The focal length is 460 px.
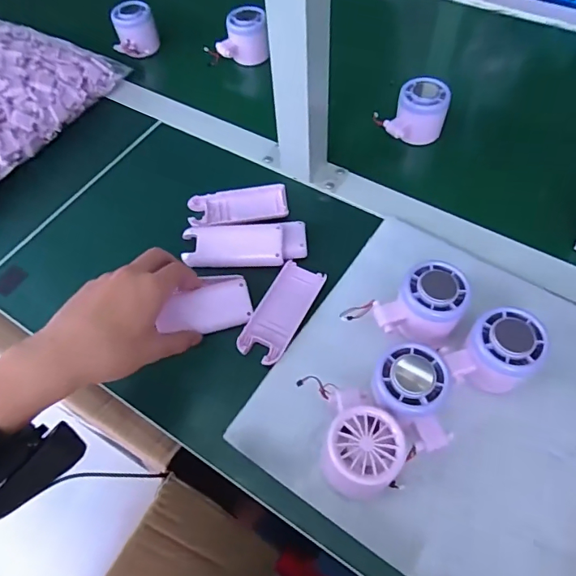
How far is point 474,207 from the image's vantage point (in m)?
0.967

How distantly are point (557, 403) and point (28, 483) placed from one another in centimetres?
40.3

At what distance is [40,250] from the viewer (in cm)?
50.4

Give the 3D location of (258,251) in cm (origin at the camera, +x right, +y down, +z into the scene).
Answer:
(-2.9, -3.5, 45.1)

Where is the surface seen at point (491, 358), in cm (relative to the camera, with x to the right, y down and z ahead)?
(15.4, 5.4, 34.9)

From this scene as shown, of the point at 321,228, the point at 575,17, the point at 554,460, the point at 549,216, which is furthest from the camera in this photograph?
the point at 549,216

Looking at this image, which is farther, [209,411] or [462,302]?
[209,411]

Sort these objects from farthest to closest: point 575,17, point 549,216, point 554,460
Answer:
point 549,216, point 575,17, point 554,460

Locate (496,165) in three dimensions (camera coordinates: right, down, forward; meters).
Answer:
(0.410, -0.242, 0.908)

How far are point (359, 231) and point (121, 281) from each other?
243mm

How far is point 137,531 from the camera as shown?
16.99 inches

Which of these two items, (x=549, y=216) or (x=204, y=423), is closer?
(x=204, y=423)

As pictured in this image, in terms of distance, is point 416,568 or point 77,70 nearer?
point 416,568

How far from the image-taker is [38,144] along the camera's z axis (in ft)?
1.850

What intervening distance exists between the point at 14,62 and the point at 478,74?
713 mm

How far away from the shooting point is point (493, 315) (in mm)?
361

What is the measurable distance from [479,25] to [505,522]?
2.402 ft

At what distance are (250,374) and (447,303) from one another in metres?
0.180

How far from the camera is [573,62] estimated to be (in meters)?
0.778

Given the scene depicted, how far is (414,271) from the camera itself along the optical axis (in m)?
0.383

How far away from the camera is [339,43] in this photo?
2.858 feet

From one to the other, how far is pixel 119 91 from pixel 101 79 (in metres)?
0.029

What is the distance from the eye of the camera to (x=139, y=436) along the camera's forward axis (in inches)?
18.56
